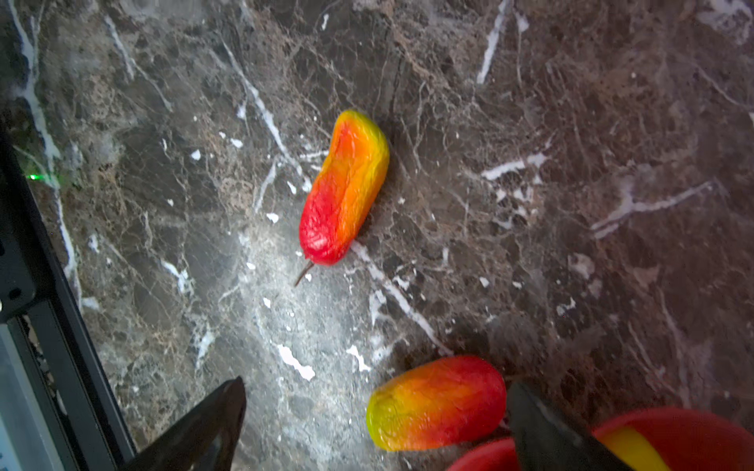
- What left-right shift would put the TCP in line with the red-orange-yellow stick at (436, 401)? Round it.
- 3 cm to the right
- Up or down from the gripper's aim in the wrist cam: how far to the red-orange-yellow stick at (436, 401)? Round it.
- 5 cm down
